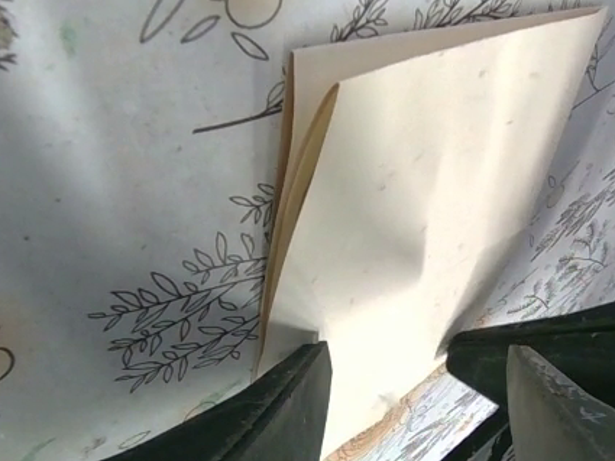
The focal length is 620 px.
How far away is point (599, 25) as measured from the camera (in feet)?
0.48

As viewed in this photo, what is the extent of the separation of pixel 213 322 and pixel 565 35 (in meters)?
0.10

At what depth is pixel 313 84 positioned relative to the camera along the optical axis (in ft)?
0.33

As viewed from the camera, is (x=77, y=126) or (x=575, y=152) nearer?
(x=77, y=126)

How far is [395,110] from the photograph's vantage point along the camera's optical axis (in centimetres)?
11.7

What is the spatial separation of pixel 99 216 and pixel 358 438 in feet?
0.47

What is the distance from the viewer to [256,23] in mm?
89

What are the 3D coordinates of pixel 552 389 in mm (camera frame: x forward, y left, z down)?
(100, -42, 27)

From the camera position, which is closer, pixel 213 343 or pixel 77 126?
pixel 77 126

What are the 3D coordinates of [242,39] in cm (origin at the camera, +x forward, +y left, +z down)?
(8.9, 0.8, -2.6)

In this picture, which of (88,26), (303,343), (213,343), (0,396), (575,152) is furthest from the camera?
(575,152)

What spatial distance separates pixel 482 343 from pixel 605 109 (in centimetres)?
8.4

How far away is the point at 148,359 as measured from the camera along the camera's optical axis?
0.12 metres

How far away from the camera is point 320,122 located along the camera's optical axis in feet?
0.35

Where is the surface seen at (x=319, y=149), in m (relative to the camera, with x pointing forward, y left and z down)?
(0.110, -0.002, -0.014)

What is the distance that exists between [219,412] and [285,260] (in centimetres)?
3.4

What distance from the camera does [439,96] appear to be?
122 mm

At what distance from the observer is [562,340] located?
18.1 centimetres

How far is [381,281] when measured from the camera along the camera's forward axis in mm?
153

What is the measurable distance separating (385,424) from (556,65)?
13.6 cm

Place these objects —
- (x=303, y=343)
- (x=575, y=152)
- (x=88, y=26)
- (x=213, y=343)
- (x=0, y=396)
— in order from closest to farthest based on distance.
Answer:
(x=88, y=26) < (x=0, y=396) < (x=213, y=343) < (x=303, y=343) < (x=575, y=152)

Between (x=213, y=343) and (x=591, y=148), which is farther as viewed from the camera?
(x=591, y=148)

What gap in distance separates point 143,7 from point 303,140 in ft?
0.12
